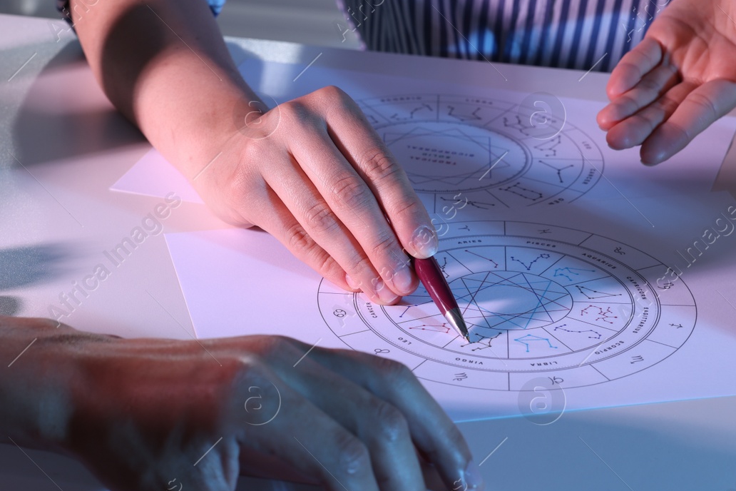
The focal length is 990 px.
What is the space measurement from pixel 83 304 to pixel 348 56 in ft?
1.62

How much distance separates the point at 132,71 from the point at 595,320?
486 mm

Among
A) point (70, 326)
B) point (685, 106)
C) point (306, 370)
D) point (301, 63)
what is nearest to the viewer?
point (306, 370)

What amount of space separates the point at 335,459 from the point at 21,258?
33cm

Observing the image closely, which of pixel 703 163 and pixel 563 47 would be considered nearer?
pixel 703 163

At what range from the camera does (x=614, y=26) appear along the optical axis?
1.19 m

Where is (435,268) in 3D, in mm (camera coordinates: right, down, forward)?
(45, 15, 659)

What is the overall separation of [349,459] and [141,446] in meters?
0.10

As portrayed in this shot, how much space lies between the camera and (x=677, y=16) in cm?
96

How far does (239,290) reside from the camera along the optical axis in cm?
68

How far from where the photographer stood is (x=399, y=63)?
1047 mm

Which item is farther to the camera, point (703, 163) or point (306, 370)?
point (703, 163)

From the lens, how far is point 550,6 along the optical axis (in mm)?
1177

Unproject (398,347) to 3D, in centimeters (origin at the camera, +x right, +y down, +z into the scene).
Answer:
(2, 6, 62)

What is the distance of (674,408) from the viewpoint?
22.6 inches

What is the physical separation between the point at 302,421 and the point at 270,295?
0.20 metres

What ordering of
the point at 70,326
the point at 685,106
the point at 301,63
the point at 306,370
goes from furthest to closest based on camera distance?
the point at 301,63, the point at 685,106, the point at 70,326, the point at 306,370

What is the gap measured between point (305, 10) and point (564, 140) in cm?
144

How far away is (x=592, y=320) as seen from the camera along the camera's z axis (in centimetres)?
65

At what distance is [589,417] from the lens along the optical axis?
566mm

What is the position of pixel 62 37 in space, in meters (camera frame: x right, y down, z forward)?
(-0.32, -0.22, 1.06)

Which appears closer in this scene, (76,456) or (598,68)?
(76,456)

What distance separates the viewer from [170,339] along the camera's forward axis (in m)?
0.58
